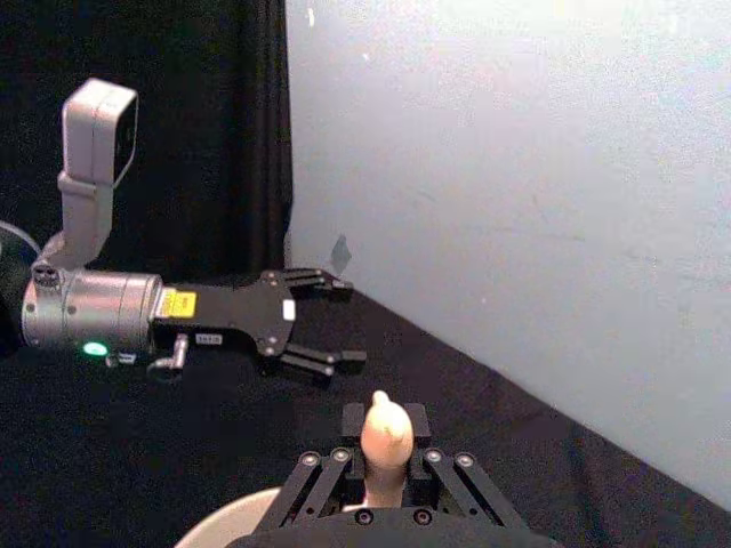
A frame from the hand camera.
For point 668,196 versus point 539,191, closer to the camera is point 668,196.
A string stretched from point 621,474 to point 668,196 would measure 0.234 meters.
Subtracting the depth of point 621,474 from that of point 418,301 gives 0.270 meters.
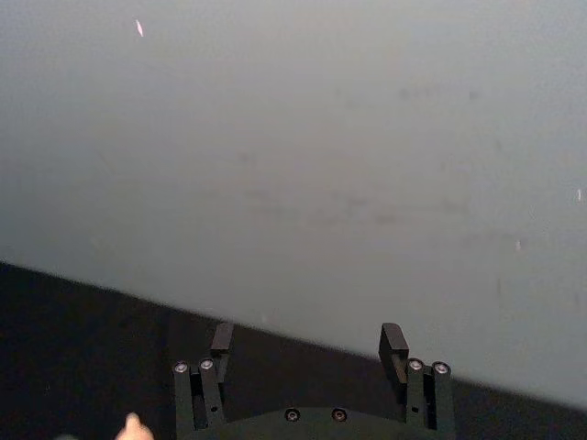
For point 219,249 versus point 490,156, closer to the camera is point 490,156.
A string stretched from point 506,400 to point 89,269 would measure 0.584 meters.
Subtracting the depth of point 342,136 from that of point 89,269 gives 0.212 meters.
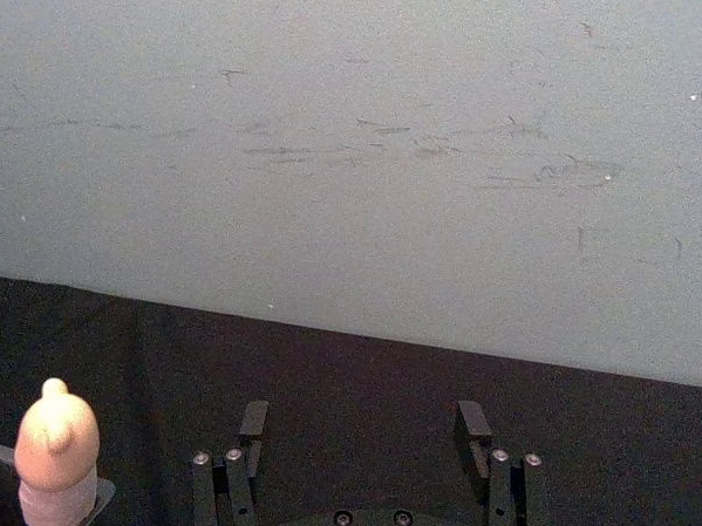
For point 539,270 versus point 686,22, closer to the camera is point 686,22.
A string stretched from point 539,270 to point 14,285 would measure 0.537 meters.
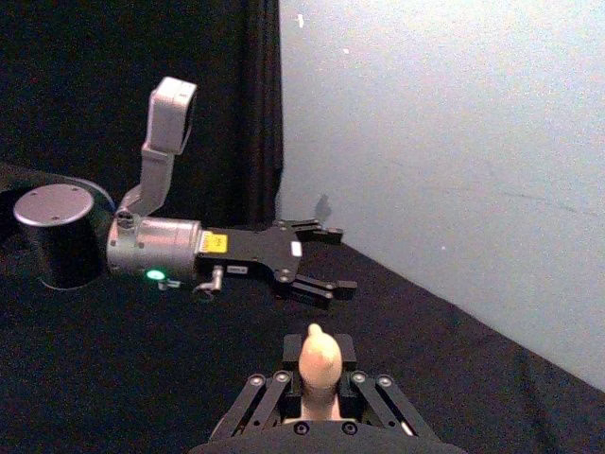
For point 135,410 versus point 346,127, closer to the camera is point 135,410.
A string stretched from point 501,263 to point 346,127 would measure 0.385 meters.
